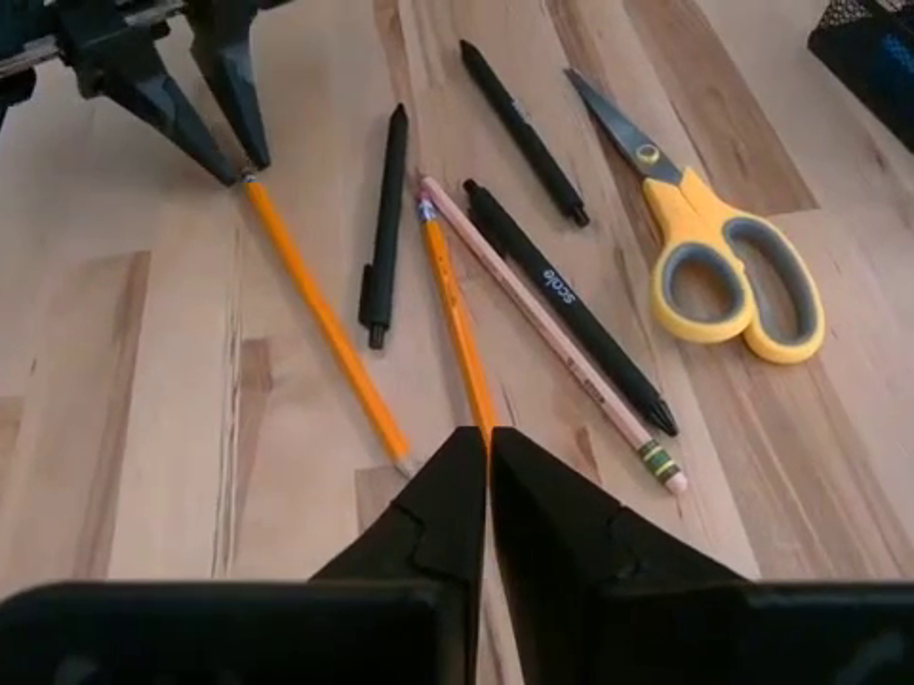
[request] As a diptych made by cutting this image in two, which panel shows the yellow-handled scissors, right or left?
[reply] right
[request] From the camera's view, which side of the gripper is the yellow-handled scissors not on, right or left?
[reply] left
